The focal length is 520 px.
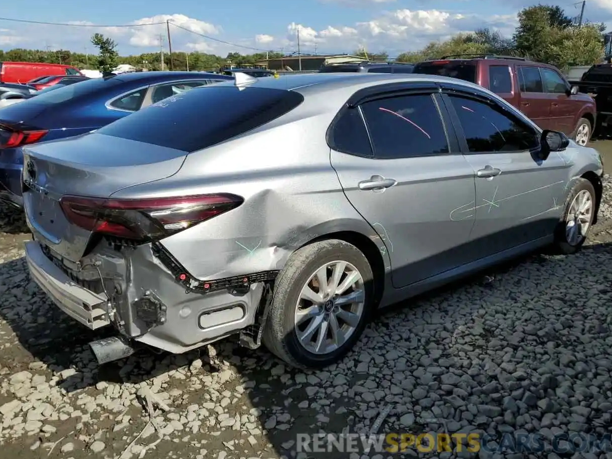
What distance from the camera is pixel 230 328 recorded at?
8.58ft

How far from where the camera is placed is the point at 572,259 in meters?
4.81

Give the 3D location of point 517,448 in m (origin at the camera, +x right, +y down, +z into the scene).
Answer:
(1.01, 1.04, 2.49)

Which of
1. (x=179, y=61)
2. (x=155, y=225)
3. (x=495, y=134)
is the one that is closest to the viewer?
(x=155, y=225)

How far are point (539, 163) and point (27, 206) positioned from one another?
3741 mm

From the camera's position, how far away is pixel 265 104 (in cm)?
301

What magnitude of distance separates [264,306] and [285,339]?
24cm

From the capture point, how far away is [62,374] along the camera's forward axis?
10.1 feet

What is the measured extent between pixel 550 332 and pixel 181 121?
2743 millimetres

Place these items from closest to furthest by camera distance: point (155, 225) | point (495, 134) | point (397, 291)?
point (155, 225), point (397, 291), point (495, 134)

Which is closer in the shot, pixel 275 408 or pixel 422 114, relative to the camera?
pixel 275 408

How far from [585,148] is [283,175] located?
11.6 ft

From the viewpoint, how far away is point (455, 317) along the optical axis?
3727 millimetres

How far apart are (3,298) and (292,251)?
2.67 metres

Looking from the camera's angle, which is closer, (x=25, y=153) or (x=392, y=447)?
(x=392, y=447)

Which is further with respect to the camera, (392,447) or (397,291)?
(397,291)

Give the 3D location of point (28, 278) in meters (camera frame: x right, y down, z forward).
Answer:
(-2.31, 0.41, 4.35)

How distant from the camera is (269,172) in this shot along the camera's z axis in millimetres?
2666

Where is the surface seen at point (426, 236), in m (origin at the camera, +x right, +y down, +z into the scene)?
(0.79, 0.04, 3.44)

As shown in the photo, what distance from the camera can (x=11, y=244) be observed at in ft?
17.2

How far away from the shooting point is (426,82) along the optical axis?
3.65 metres

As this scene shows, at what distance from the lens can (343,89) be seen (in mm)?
3188

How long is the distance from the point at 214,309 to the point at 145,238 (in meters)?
0.49
